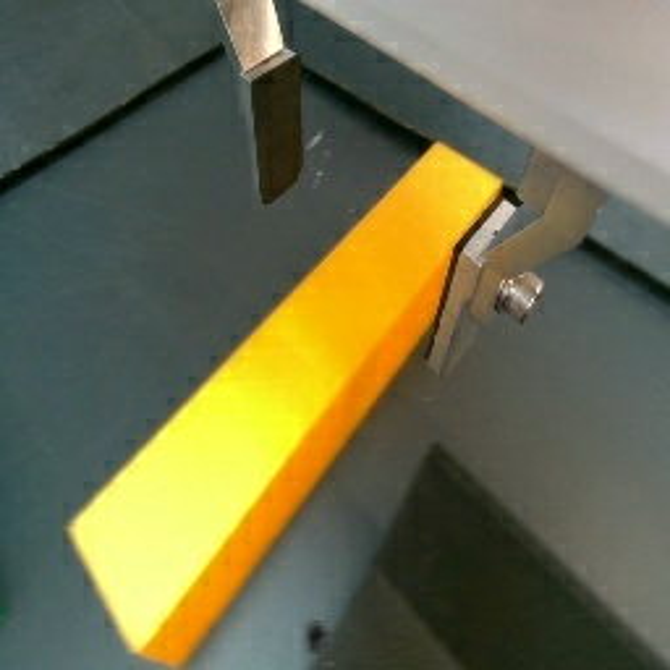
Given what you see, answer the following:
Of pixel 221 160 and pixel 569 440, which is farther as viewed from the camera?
pixel 221 160

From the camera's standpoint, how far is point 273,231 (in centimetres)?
23.4

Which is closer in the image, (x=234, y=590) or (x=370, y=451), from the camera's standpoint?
(x=234, y=590)

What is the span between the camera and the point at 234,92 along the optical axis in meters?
0.303

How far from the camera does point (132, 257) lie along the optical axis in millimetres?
225

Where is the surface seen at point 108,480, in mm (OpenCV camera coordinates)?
(-90, 44, 167)

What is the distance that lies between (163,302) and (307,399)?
0.354 feet

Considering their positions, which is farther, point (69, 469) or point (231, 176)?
point (231, 176)

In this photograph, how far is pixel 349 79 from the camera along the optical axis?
294mm

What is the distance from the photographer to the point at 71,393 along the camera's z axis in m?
0.186

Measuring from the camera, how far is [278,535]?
15.6 centimetres

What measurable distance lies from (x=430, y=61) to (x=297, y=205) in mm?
179

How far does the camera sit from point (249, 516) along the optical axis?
4.99 inches

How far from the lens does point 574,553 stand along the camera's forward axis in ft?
0.499

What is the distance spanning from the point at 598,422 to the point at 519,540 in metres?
0.087

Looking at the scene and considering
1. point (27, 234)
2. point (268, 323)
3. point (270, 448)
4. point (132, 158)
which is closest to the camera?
point (270, 448)

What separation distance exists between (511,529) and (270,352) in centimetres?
8.9

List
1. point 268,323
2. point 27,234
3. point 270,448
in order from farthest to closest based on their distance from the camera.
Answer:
point 27,234
point 268,323
point 270,448

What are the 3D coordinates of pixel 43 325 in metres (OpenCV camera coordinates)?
(-0.143, -0.005, 0.204)

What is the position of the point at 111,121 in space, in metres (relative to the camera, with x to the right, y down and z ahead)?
(-0.153, -0.115, 0.287)

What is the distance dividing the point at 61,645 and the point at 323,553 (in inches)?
3.66

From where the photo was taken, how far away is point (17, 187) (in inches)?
10.02

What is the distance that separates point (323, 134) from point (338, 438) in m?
0.176
